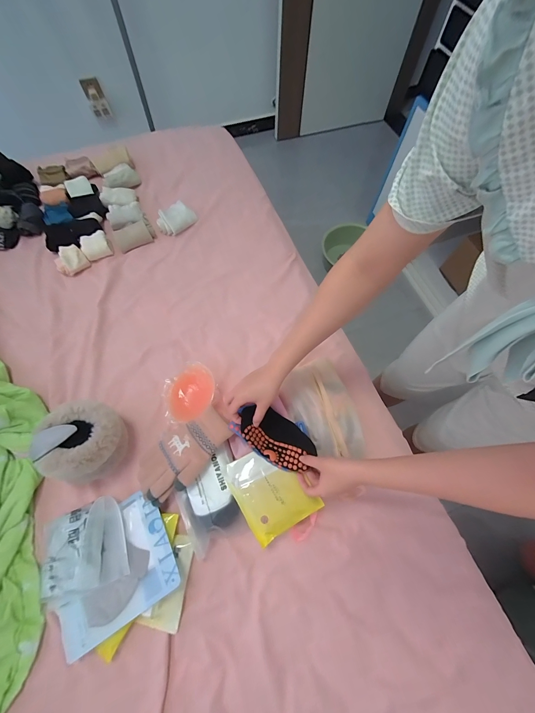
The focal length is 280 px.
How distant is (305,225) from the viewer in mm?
1975

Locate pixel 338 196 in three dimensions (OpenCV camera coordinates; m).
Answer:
(0.510, -1.141, 2.003)

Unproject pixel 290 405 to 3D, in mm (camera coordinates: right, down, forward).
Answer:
(47, 100, 572)

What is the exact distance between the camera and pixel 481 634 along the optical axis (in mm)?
468

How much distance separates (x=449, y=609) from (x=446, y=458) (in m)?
0.351

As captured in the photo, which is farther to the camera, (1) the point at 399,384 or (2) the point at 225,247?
(2) the point at 225,247

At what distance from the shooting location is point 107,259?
766mm

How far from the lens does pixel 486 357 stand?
0.845 ft

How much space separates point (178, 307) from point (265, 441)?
41.5cm

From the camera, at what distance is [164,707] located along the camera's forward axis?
0.440 metres

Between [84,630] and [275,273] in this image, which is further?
[275,273]

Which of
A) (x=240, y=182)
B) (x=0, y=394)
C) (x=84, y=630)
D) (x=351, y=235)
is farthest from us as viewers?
(x=351, y=235)

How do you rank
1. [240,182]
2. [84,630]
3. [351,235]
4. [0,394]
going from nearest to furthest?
[84,630], [0,394], [240,182], [351,235]

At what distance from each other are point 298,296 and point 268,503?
48.9cm

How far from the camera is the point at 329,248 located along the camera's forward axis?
144.8 cm

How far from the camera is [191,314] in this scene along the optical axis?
0.719 metres

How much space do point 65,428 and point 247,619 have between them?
45.7cm

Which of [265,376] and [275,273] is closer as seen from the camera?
[265,376]

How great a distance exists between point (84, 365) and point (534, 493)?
0.793 m

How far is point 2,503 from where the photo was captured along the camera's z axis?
0.524m

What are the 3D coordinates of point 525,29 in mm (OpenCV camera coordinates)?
(136, -172, 148)

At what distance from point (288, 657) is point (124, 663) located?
26.6 cm

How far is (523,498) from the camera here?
27.5 cm
